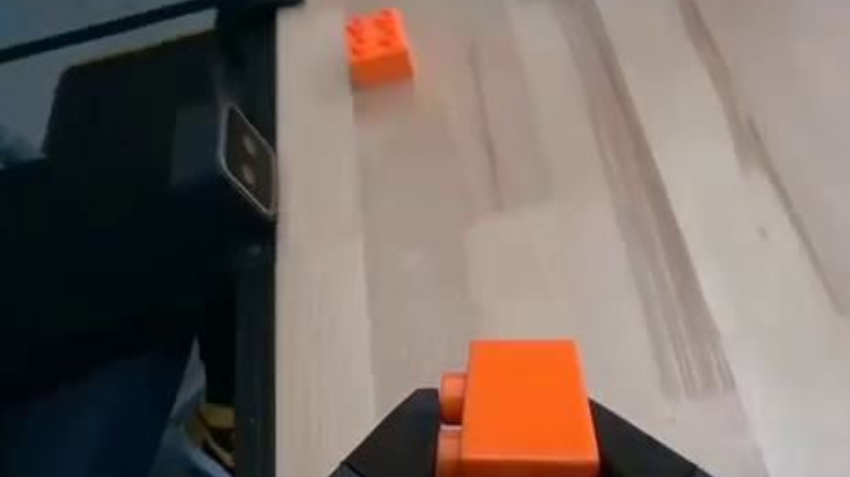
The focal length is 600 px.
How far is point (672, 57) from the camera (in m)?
0.294
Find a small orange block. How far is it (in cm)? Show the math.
Position in the image: (377, 43)
Edges: (368, 17), (384, 81)
Size in pixels = √((384 − 368)² + (81 − 17)²) = 66 px
Real size ≈ 3.5 cm
Depth = focal length × real size ÷ size in pixels = 600 × 3.5 ÷ 66 = 31.8 cm
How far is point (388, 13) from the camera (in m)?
0.317
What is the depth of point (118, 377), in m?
0.613
